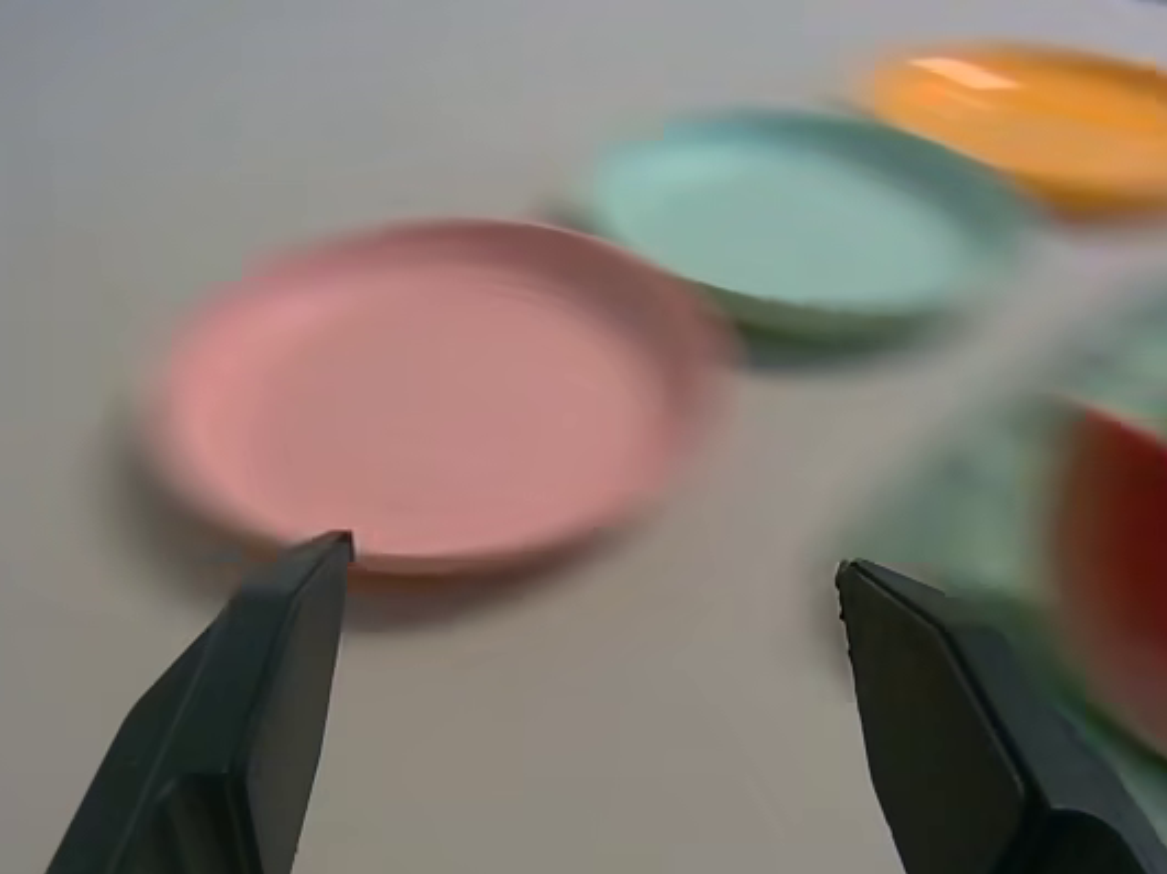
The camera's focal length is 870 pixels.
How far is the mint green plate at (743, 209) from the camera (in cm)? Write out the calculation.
True size ~ 17.5 cm
Edge pixels: (592, 179), (1008, 262)
Size in the image = sqrt((1008 - 592)**2 + (262 - 179)**2) = 424 px
Depth = focal length * true size / size in the image = 870 * 17.5 / 424 = 35.9 cm
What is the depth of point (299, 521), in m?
0.260
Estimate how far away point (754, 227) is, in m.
0.385
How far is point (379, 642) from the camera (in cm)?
24.8
